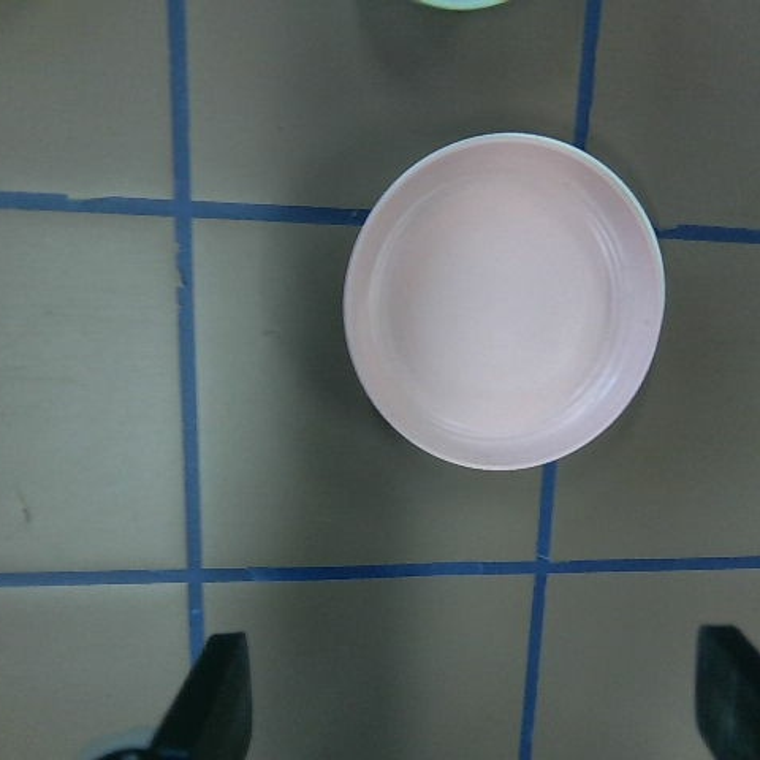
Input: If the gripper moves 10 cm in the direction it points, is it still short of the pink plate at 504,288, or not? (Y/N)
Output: Y
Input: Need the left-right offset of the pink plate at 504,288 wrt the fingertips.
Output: 45 mm right
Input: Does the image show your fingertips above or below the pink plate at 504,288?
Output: below
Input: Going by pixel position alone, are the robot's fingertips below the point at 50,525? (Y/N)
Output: Y
